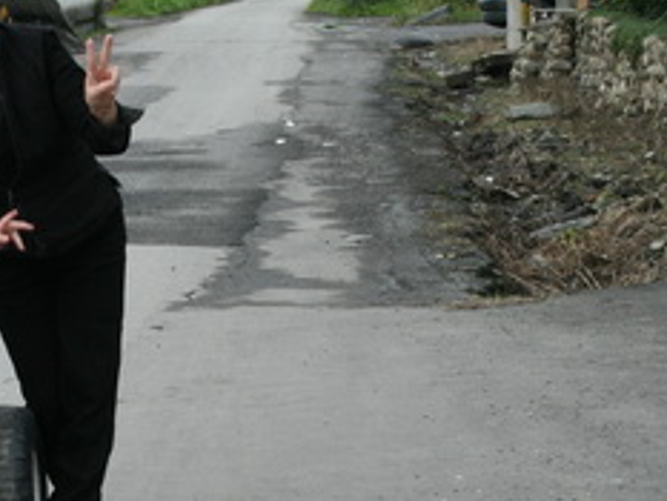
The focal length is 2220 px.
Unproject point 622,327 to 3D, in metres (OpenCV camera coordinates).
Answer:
(1.37, 0.37, 10.63)

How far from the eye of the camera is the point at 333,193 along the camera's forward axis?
1707 centimetres

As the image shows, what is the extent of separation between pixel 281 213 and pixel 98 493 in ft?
31.1

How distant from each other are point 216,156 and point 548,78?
6.35 m

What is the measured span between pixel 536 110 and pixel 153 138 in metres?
3.78

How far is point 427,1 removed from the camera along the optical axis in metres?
47.7

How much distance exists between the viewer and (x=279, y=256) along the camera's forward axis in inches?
536

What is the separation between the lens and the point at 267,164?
63.4 ft

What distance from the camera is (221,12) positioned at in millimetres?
55129

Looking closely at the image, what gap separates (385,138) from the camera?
70.2 ft

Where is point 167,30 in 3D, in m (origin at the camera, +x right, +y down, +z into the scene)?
(-3.35, -4.45, 44.83)

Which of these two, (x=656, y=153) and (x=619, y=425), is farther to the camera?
(x=656, y=153)

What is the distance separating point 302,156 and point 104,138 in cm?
1399

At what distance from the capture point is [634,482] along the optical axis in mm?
7328

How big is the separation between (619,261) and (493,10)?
21737mm

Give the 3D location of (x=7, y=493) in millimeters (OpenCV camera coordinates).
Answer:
(-892, 666, 6037)

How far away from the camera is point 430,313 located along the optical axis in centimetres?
1142

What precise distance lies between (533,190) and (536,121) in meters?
4.62

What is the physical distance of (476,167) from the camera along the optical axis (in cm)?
1900
